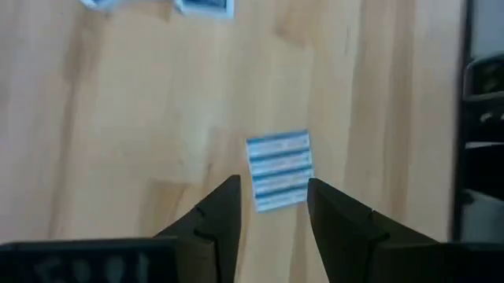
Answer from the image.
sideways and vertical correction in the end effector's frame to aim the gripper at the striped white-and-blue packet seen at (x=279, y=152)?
right: 1 cm / down: 3 cm
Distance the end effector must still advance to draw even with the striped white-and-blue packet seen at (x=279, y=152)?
11 cm
